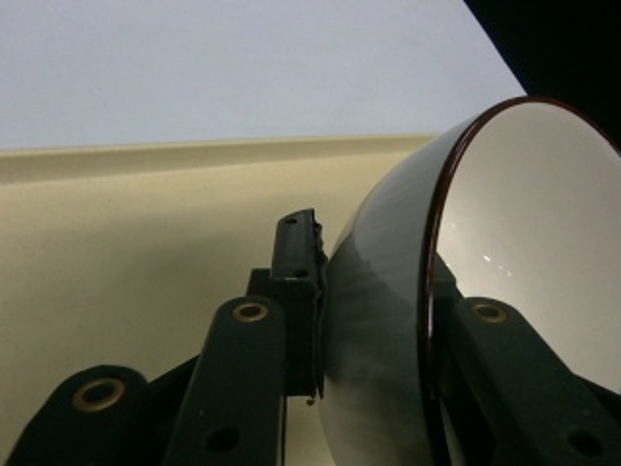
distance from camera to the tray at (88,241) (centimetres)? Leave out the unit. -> 16.0
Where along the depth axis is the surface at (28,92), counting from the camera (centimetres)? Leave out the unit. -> 17.7
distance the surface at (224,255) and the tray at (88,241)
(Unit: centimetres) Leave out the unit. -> 5.6
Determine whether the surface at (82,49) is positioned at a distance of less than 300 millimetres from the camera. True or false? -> true
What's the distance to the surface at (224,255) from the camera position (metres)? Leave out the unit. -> 0.190
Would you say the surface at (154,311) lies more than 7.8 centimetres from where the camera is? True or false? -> true
